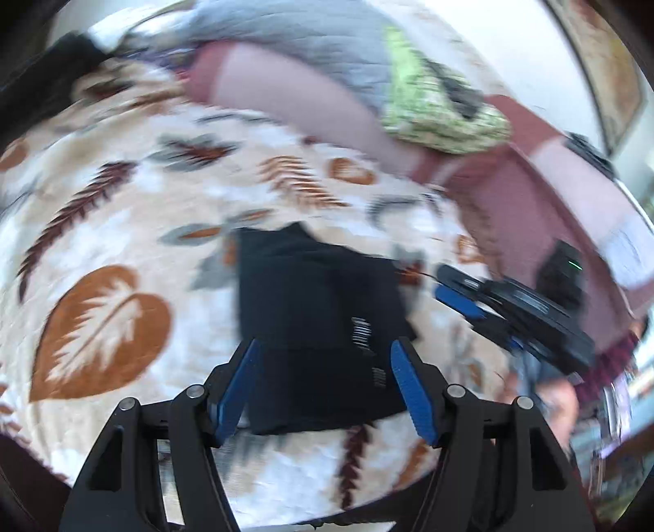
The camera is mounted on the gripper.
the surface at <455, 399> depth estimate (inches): 2.6
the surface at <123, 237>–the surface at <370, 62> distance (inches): 24.6
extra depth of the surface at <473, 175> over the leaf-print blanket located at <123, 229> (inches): 20.7
